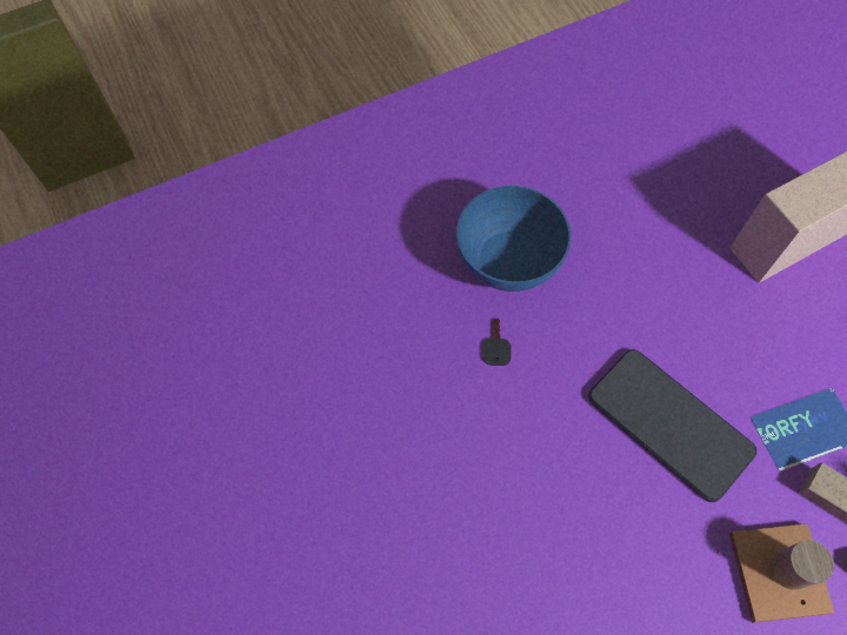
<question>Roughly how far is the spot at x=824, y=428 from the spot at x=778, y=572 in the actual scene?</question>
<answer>About 0.15 m.</answer>
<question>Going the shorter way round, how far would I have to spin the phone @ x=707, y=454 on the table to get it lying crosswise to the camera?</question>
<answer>About 44 degrees.</answer>
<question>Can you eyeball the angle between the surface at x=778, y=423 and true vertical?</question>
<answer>About 90 degrees.</answer>
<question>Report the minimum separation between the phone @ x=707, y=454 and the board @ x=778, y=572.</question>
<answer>About 0.03 m.</answer>
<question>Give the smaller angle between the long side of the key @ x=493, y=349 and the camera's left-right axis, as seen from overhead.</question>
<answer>About 88 degrees.</answer>
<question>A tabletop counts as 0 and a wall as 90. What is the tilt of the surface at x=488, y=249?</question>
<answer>About 1 degree.</answer>
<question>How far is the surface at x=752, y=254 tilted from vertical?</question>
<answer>About 0 degrees.</answer>
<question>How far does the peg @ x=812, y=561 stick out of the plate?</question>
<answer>About 0.04 m.</answer>
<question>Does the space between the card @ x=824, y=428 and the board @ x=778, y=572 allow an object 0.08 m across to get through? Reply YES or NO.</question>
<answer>NO.</answer>
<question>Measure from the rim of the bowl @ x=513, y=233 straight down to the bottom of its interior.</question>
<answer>About 0.05 m.</answer>
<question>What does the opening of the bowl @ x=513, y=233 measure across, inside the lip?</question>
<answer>About 0.10 m.</answer>
